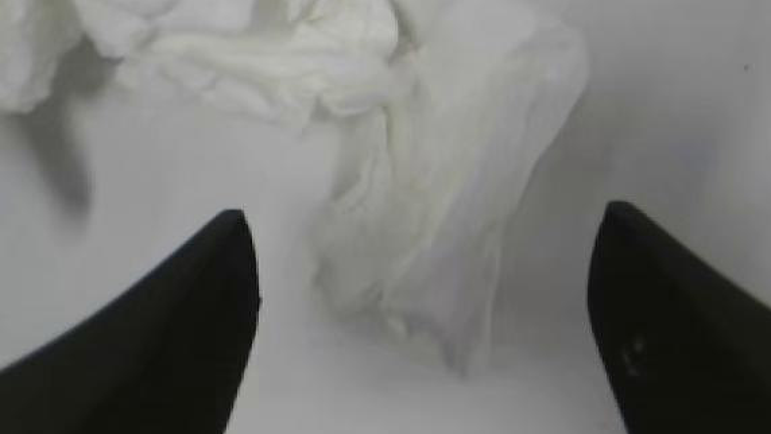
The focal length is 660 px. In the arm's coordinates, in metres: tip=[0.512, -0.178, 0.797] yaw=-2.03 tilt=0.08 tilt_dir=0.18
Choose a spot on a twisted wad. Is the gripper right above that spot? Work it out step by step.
Twisted wad: at (418, 177)
Going straight down, the gripper lands at: (430, 215)
Offset right in the picture ≈ -0.002 m
Offset up in the picture ≈ 0.008 m
Picture right, in the arm's axes = (cos(yaw), sin(yaw)) = (cos(-2.03), sin(-2.03)) = (-0.443, -0.896)
Picture up, in the arm's axes = (-sin(yaw), cos(yaw)) = (0.896, -0.443)
Move = offset right × picture right + offset up × picture up = -0.002 × (-0.443, -0.896) + 0.008 × (0.896, -0.443) = (0.008, -0.002) m
New position = tip + move = (0.512, -0.178) + (0.008, -0.002) = (0.520, -0.180) m
Distance to move = √(0.008² + (-0.002)²) = 0.008 m
Lined up (within 0.02 m)? 0.008 < 0.02, so yes
